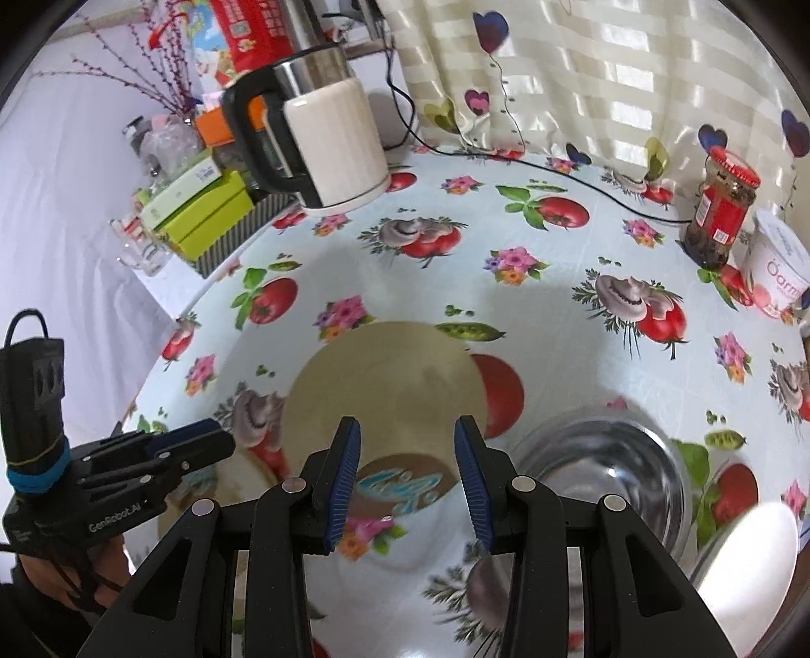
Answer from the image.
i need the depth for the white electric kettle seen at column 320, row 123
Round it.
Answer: Roughly 29 centimeters
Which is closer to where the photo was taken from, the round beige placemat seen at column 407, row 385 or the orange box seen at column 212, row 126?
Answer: The round beige placemat
